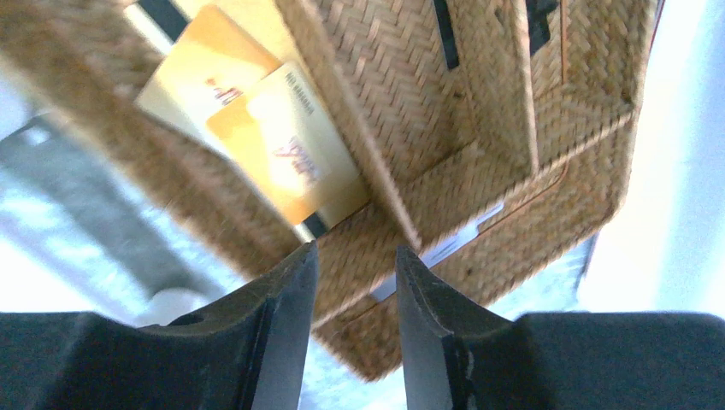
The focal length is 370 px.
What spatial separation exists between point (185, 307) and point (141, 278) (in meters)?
0.035

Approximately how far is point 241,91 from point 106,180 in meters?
0.082

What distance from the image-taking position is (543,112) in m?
0.262

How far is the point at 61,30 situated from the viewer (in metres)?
0.142

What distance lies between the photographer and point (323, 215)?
24.5 centimetres

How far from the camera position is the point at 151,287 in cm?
22.8

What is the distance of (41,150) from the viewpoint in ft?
0.547

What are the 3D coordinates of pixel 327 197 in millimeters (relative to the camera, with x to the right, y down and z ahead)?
(-27, -4, 240)

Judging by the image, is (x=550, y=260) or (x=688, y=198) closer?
(x=550, y=260)

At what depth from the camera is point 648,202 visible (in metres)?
0.385

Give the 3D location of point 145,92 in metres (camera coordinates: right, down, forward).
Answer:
(-0.100, -0.049, 0.164)

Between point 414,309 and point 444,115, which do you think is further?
point 444,115

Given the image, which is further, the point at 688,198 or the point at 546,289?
the point at 546,289

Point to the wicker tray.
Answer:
(514, 213)

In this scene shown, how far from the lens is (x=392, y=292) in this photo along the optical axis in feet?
1.041

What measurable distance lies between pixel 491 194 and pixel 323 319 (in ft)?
0.413

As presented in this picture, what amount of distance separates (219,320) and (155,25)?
0.144 m

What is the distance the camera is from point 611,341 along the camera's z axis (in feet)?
0.103
